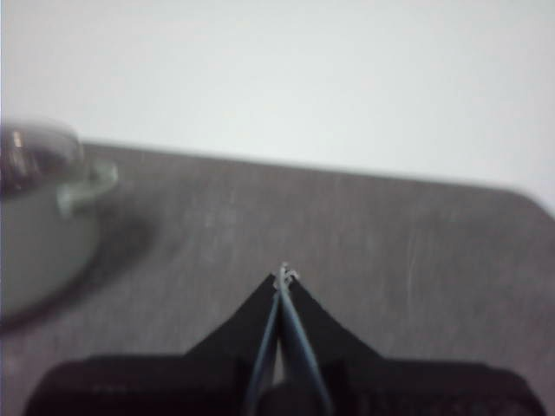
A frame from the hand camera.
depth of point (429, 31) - 643 mm
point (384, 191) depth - 696 mm
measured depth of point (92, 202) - 382 mm
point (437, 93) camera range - 692 mm
